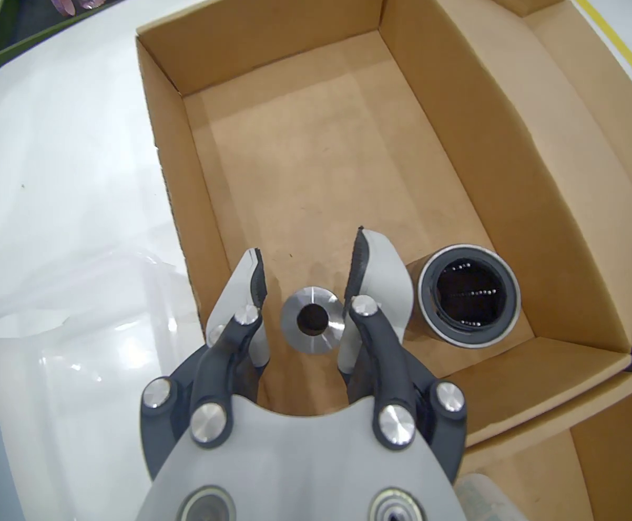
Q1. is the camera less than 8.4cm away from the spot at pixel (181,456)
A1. yes

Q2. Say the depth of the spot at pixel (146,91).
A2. 15.8cm

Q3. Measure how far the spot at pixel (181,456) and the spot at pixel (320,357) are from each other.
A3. 14.2cm

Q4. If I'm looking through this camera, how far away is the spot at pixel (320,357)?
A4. 18.8cm

